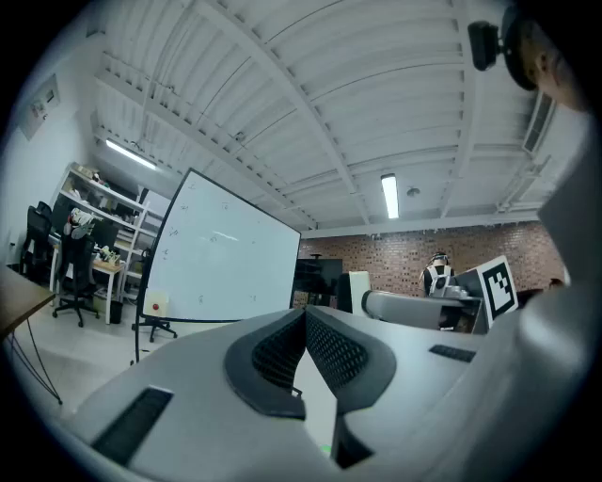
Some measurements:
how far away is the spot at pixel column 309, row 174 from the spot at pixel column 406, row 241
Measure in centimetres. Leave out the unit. 237.1
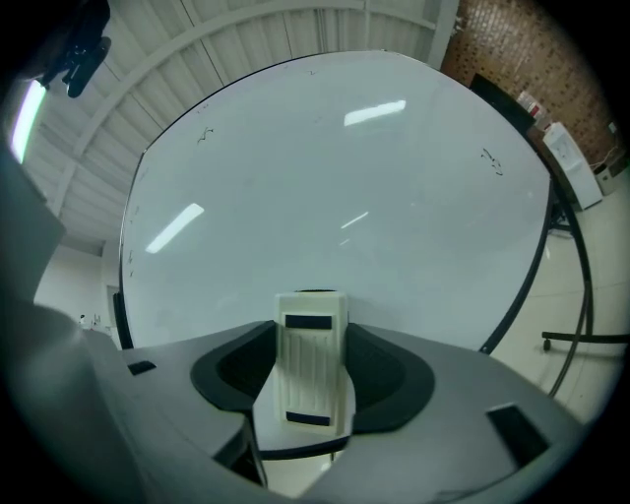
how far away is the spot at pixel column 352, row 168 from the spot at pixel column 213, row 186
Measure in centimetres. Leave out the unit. 18.8
